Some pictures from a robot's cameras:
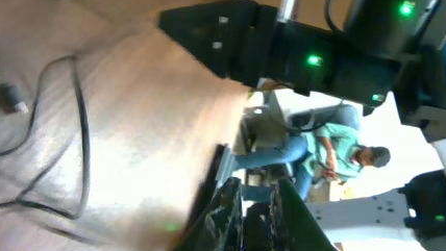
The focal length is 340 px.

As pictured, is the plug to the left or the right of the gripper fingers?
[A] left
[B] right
A
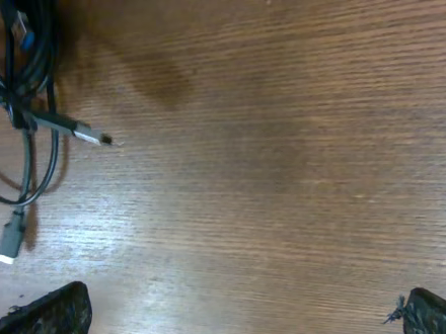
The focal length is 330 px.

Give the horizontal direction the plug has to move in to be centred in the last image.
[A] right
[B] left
A
